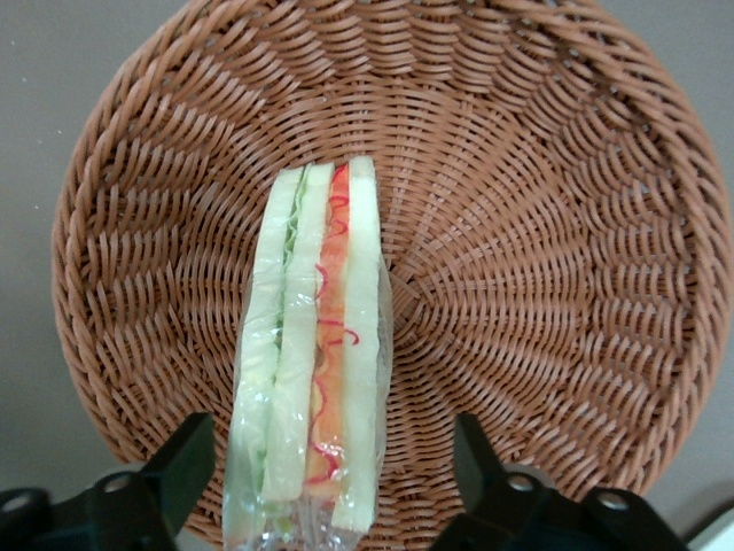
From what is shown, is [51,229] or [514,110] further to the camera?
[51,229]

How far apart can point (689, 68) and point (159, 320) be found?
0.296 metres

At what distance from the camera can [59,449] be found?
0.278 metres

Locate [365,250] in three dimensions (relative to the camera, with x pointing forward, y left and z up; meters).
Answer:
(0.169, 0.002, 0.012)

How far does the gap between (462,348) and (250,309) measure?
0.401ft

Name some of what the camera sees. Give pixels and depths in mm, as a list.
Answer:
- sandwich [315,355]: 150 mm

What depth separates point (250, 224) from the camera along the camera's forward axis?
0.228 m

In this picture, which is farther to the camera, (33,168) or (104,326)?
(33,168)

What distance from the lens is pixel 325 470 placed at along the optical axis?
135 millimetres

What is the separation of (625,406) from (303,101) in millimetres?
212

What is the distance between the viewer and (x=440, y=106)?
212 millimetres

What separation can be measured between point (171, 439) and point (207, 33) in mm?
149

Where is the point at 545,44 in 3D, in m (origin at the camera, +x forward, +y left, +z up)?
(0.172, -0.068, 0.092)

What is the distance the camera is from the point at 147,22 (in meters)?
0.223

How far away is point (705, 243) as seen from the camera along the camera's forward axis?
175 mm

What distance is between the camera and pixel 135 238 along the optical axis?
214 millimetres

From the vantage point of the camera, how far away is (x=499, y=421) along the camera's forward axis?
0.244 m

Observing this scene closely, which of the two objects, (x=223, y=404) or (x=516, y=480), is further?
(x=223, y=404)
